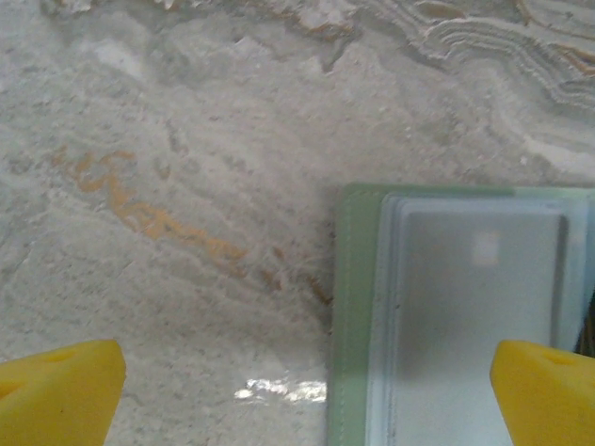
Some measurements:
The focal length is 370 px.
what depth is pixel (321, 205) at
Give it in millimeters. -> 124 mm
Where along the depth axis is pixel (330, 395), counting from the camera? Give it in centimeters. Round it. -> 13 cm
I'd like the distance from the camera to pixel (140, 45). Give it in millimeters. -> 121 mm
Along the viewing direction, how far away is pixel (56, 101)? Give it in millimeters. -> 122 mm
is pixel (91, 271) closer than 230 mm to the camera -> yep
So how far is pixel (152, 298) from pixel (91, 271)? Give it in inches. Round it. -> 1 in
